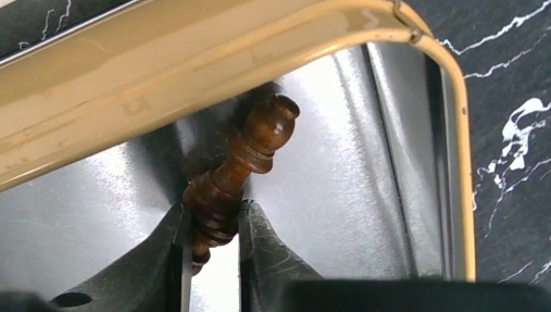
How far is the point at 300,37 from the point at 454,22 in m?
0.084

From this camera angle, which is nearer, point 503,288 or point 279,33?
point 503,288

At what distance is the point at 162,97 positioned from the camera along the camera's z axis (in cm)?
7.3

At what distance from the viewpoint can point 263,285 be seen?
8.0 centimetres

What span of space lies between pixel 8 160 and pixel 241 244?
0.055 meters

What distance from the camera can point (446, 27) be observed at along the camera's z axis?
13.9 centimetres

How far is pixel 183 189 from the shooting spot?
14.9cm

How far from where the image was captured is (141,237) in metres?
0.155

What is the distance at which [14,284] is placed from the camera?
155 millimetres

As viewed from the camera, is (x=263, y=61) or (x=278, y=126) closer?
(x=263, y=61)

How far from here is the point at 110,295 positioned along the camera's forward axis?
73 millimetres

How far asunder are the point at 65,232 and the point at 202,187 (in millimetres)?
50

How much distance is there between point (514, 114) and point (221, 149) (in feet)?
0.331

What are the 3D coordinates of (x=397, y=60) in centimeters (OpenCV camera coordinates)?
(3.4, -2.7, 13.5)

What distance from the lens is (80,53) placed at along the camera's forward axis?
10.2 centimetres

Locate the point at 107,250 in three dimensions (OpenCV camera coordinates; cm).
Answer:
(-5.7, 3.2, 15.5)

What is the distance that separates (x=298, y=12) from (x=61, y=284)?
0.435ft

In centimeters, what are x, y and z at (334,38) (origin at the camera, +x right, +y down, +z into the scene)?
(0.9, -1.7, 7.0)

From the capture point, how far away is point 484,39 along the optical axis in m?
0.145

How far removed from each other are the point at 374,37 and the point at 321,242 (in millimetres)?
118

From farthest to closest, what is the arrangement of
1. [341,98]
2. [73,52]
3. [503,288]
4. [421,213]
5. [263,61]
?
[421,213], [341,98], [73,52], [263,61], [503,288]

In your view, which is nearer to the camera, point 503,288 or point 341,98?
point 503,288

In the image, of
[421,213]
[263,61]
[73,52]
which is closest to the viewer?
[263,61]
